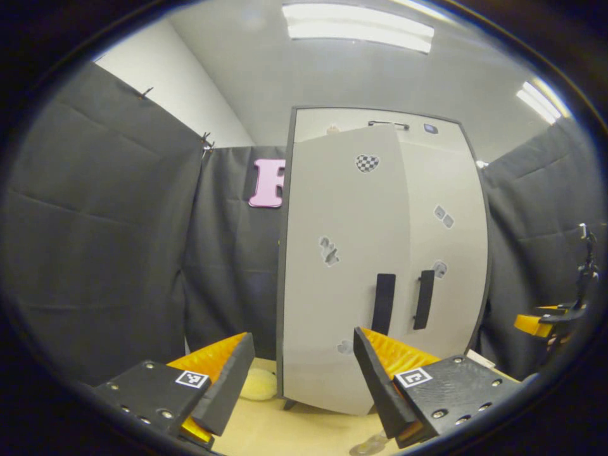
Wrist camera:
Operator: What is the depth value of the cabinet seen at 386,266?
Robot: 357 millimetres
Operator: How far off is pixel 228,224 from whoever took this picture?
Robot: 1007 millimetres
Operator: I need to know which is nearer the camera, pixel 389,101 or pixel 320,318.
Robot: pixel 320,318
